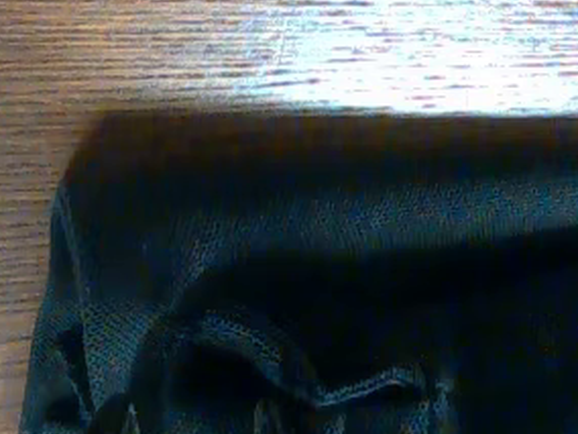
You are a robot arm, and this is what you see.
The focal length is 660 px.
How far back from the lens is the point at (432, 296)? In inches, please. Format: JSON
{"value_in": 5.5}
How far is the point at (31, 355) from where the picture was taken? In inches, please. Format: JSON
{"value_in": 4.8}
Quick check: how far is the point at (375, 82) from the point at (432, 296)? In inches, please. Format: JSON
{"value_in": 2.0}
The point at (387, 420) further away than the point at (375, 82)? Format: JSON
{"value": true}
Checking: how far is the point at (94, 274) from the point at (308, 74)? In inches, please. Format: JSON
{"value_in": 1.8}
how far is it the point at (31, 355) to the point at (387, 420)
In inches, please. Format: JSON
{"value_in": 2.8}
